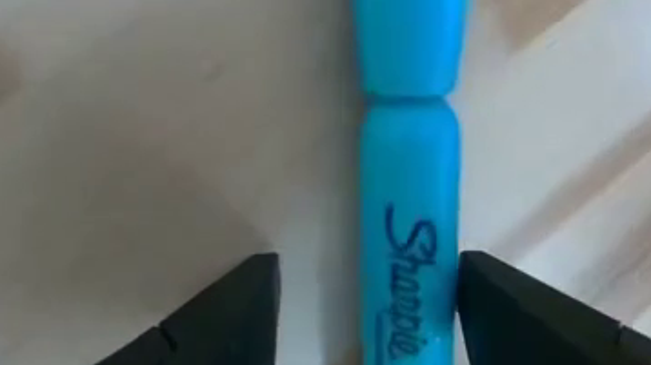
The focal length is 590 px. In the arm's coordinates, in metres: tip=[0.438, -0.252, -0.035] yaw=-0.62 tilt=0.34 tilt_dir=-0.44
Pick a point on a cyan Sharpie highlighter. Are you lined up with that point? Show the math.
Cyan Sharpie highlighter: at (408, 175)
Going straight down, the gripper lands at: (371, 282)
Offset right in the image ~ 0.000 m
Offset up in the image ~ 0.024 m
Image right, in the arm's axes = (cos(yaw), sin(yaw)) = (cos(-0.62), sin(-0.62)) = (0.814, -0.581)
Image up, in the arm's axes = (-sin(yaw), cos(yaw)) = (0.581, 0.814)
Move = offset right * image right + offset up * image up = 0.000 * (0.814, -0.581) + 0.024 * (0.581, 0.814) = (0.014, 0.020) m
Target = tip + move = (0.438, -0.252) + (0.014, 0.020) = (0.452, -0.232) m
Length of the move = sqrt(0.014**2 + 0.020**2) = 0.024 m
Lined up (within 0.02 m)? 0.024 >= 0.02, so no
